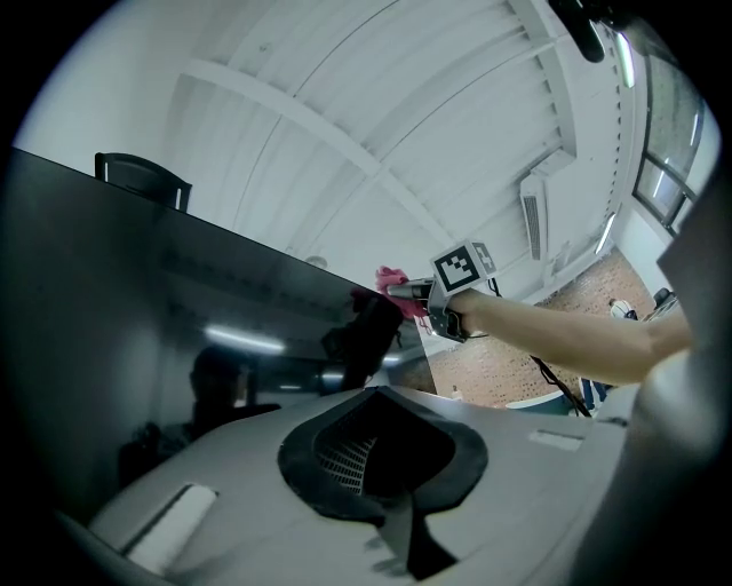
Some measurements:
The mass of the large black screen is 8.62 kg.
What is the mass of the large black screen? 8.62 kg
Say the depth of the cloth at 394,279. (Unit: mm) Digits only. 329
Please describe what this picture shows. A fisheye view shows an arm with a marker-bearing device holding a pink cloth against a large, glossy black screen, in a room with a white ceiling and a brick-patterned surface in the background.
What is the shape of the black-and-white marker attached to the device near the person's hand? The marker is square.
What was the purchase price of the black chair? The photo cannot show that.
